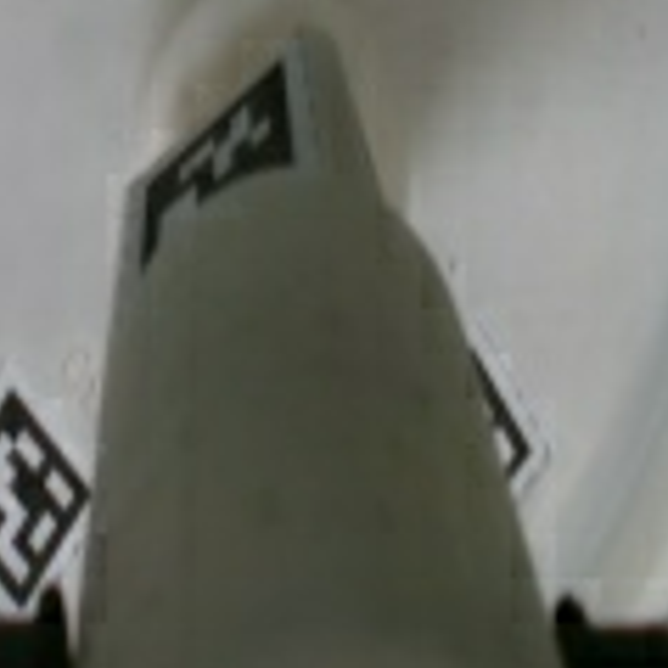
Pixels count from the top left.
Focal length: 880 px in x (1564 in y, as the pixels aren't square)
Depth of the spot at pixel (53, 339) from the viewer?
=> 0.160 meters
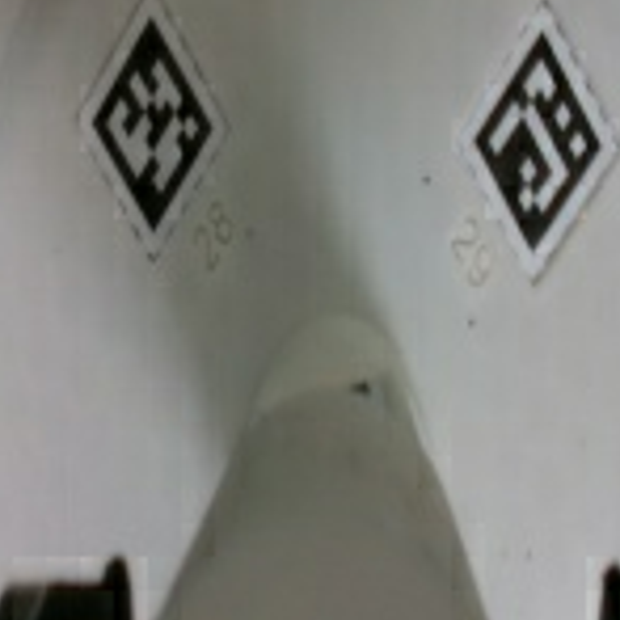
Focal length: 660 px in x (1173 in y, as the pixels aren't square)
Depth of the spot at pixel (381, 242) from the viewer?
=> 0.154 meters
